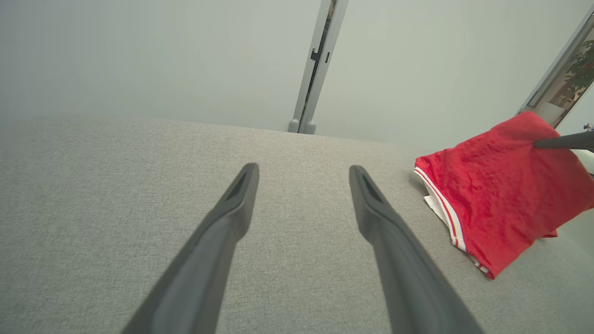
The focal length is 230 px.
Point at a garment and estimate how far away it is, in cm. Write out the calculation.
Pixel: (492, 203)
Endpoints: (473, 137), (541, 237)
Size in pixels = sqrt((541 - 473)**2 + (237 - 137)**2) = 121 px
Physical size ~ 17.8 cm
Distance = focal length * physical size / size in pixels = 230 * 17.8 / 121 = 33.8 cm
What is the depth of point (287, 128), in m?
0.897
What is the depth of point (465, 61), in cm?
86.4
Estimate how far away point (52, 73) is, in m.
0.615
